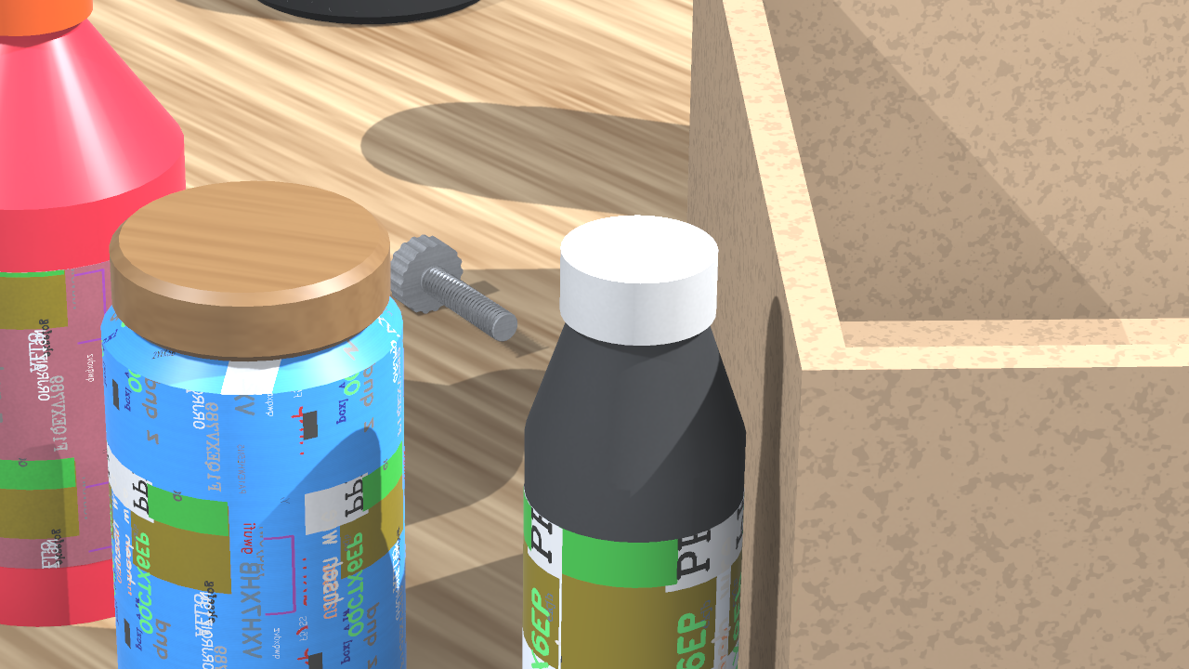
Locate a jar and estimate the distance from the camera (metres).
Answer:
[255,433], 0.737 metres

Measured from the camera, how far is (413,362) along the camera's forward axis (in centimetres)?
95.0

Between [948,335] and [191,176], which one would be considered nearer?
[948,335]

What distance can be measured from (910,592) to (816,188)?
0.253 m

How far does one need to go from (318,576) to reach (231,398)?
4.5 cm

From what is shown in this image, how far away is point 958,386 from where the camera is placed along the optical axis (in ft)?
2.271

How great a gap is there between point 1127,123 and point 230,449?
0.301m

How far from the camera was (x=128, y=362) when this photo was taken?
743 millimetres

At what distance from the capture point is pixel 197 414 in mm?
737

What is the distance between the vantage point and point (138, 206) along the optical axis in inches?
31.52

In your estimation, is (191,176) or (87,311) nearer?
(87,311)

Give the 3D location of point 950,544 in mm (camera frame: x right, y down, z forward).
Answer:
(67, 40, 707)

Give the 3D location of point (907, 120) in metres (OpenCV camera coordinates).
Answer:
(0.078, -0.054, 0.943)

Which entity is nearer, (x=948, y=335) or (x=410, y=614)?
(x=410, y=614)

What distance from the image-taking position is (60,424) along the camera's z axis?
812 mm

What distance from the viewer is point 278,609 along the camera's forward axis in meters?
0.756

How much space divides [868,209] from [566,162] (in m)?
0.133

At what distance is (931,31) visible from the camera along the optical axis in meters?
0.932
